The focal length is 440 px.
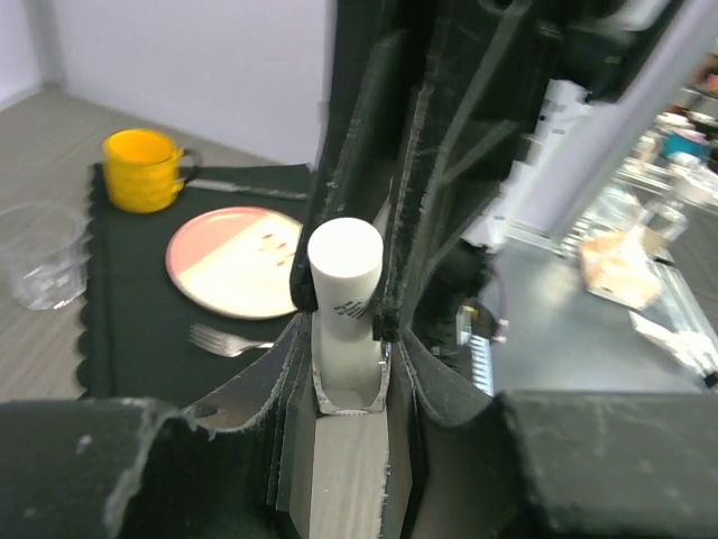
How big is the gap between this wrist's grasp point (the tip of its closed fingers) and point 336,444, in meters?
0.355

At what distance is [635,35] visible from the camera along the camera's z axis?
389 millimetres

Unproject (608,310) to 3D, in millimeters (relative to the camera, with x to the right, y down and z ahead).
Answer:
(436, 68, 766)

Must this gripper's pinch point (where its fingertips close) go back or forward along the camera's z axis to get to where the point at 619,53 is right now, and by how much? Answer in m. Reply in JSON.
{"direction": "forward", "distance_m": 0.247}

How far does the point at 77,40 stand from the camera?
77.1 centimetres

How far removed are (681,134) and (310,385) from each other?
4.705 ft

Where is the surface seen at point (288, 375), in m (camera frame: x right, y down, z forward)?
(-0.015, 0.022, 0.095)

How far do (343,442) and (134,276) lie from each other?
1.050ft

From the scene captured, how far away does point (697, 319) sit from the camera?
820 mm

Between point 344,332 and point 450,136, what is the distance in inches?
2.28

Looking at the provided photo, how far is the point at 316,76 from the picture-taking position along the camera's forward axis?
741 mm

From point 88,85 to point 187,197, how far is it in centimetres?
37.9

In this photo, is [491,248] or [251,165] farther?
[251,165]

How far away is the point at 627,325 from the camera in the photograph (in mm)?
749

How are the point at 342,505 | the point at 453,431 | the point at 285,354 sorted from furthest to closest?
the point at 342,505
the point at 285,354
the point at 453,431

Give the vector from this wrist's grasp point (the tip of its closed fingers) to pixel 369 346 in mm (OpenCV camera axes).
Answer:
(6, 1, -37)

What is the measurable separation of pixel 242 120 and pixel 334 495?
65.9 cm

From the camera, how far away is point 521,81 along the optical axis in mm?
129

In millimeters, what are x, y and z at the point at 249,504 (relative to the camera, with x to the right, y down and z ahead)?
(-16, 34, 63)

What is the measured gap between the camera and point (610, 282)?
77.1 centimetres

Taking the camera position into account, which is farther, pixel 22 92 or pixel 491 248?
pixel 22 92

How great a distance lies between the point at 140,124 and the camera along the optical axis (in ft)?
2.610

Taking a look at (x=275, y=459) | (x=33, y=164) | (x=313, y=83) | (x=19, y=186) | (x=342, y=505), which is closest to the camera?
(x=275, y=459)

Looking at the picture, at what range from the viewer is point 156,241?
58.6cm

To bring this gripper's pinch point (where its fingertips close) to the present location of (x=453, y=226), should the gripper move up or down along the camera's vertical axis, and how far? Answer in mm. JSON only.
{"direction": "up", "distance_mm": 33}

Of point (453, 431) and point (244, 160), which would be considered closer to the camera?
point (453, 431)

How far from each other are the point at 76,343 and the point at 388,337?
1.545ft
